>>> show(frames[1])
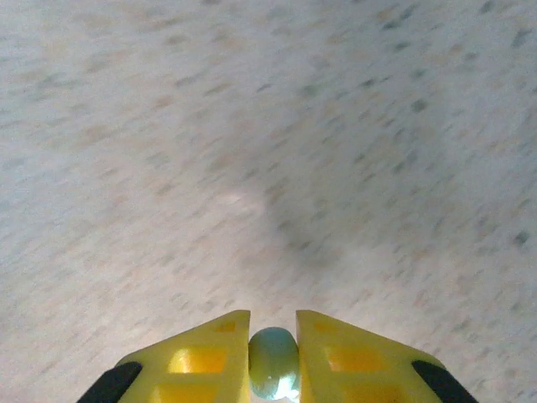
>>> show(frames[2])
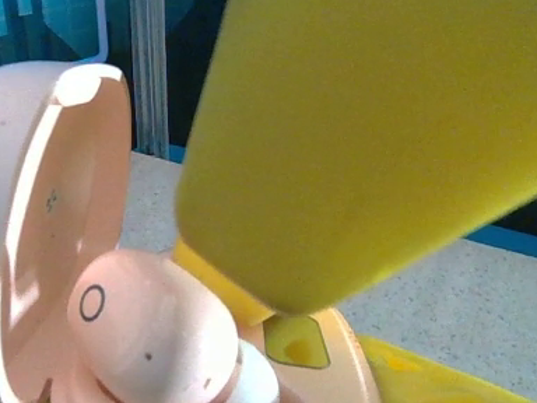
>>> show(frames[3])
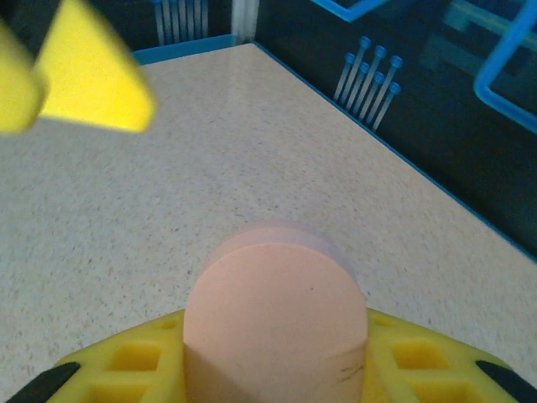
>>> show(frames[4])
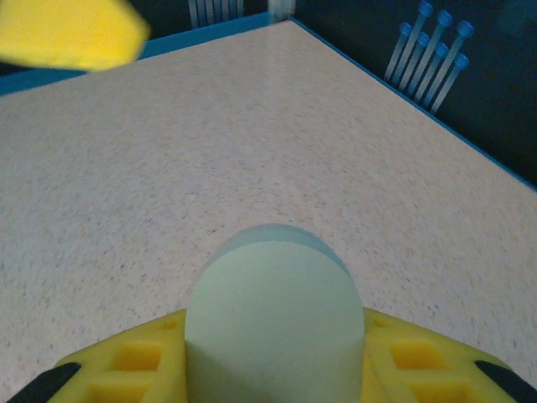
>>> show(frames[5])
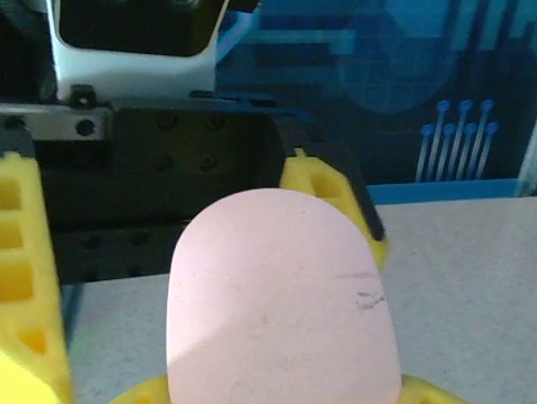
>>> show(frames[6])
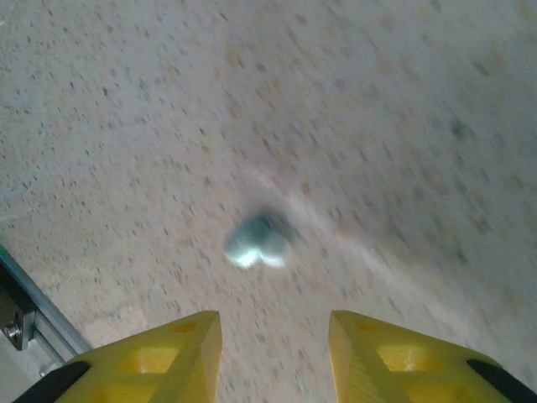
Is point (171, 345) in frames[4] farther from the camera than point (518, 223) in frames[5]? Nope
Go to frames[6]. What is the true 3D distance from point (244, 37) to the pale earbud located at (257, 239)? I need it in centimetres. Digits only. 7.6
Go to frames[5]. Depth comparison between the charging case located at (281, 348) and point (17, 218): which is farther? point (17, 218)
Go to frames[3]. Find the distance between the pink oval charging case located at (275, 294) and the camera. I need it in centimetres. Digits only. 6.8
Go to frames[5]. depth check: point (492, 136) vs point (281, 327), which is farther point (492, 136)
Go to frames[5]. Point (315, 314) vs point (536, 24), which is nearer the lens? point (315, 314)
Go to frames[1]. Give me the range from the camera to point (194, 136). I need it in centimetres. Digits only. 9.9
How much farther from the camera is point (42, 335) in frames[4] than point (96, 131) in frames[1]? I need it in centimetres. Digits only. 19.8
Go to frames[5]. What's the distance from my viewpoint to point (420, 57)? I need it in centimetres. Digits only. 74.8
